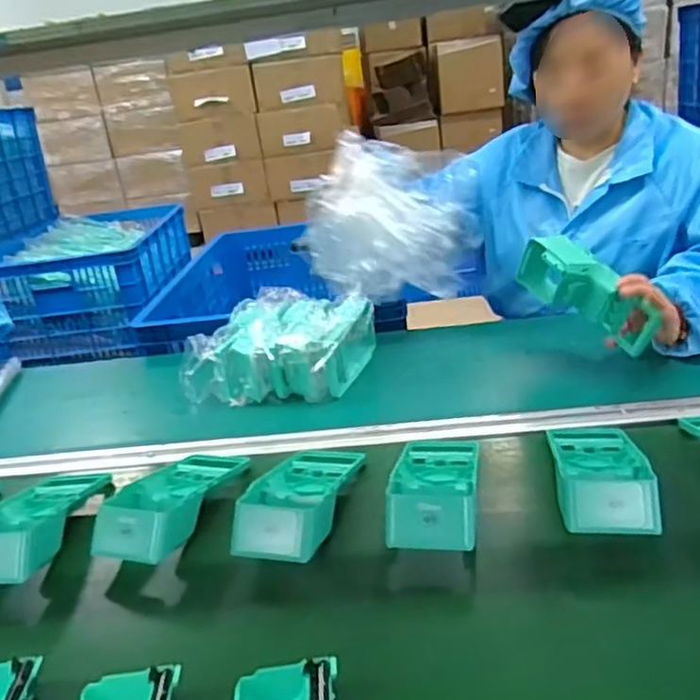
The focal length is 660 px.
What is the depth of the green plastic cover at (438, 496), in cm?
65.1
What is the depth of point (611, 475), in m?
0.622
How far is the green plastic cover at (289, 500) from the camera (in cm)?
66.1
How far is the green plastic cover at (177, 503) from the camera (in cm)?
68.5
